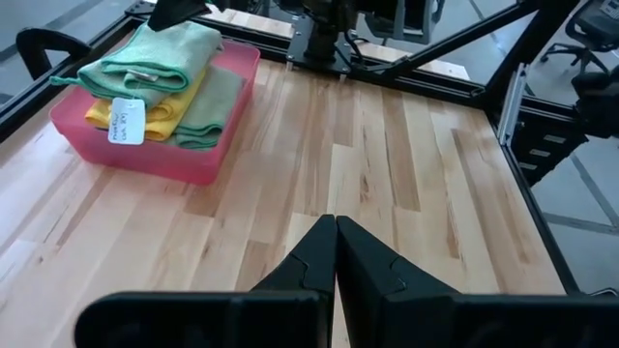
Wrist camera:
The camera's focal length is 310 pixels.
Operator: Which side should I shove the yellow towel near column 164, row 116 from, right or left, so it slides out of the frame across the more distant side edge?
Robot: left
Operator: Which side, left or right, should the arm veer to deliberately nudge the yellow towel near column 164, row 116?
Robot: left
